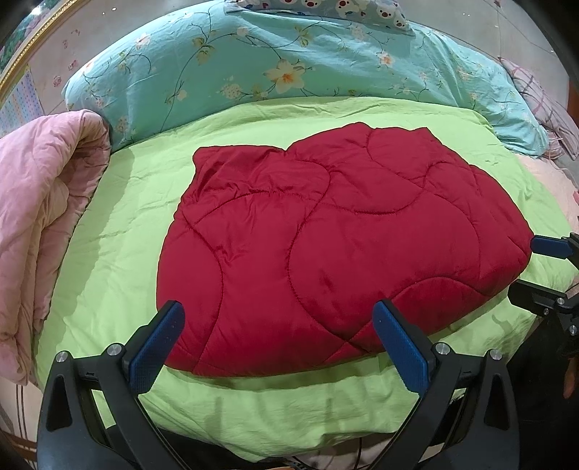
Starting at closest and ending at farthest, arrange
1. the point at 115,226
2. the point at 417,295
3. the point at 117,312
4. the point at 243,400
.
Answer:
the point at 417,295 → the point at 243,400 → the point at 117,312 → the point at 115,226

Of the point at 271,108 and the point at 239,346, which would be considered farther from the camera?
the point at 271,108

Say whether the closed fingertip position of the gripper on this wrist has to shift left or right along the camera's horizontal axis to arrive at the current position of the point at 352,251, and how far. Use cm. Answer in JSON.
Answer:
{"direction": "right", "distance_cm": 5.7}

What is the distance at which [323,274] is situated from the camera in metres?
0.162

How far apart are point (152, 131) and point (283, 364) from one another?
2.136 ft

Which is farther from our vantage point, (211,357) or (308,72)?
(308,72)

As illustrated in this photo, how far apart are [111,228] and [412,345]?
0.482 meters

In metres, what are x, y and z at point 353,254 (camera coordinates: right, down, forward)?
(0.057, 0.013, 0.166)

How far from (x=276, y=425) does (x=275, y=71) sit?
67.9 cm

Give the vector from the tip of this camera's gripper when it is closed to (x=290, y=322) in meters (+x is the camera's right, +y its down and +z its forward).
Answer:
(0.008, 0.026, 0.022)

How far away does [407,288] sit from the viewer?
0.490 feet

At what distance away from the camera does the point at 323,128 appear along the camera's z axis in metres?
0.496

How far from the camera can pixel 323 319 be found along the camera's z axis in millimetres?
152

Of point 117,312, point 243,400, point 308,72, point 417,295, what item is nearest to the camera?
point 417,295

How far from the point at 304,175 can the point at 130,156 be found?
21.15 inches

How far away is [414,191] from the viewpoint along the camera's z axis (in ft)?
0.635

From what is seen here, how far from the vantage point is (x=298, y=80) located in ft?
1.599

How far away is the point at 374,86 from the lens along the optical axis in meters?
0.504

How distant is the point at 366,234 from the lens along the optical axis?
173mm

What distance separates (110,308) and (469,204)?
488 mm

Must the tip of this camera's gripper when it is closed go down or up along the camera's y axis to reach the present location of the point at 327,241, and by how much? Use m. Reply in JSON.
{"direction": "up", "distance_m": 0.032}

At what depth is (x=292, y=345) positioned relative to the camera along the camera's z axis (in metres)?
0.151

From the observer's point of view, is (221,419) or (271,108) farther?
(271,108)

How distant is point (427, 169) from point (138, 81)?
0.662 meters

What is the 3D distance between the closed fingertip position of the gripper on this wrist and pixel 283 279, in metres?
0.035

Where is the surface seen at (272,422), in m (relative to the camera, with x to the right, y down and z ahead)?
(-0.006, 0.176, 0.160)

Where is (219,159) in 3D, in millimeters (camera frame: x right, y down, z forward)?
(-79, -103, 274)
